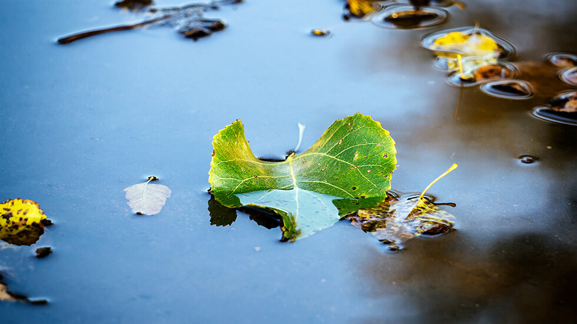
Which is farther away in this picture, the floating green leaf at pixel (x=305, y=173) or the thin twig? Farther: the thin twig
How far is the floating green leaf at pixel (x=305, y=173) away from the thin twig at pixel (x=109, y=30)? 16.5 centimeters
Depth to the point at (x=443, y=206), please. The camera is 30.1 centimeters from the point at (x=443, y=206).
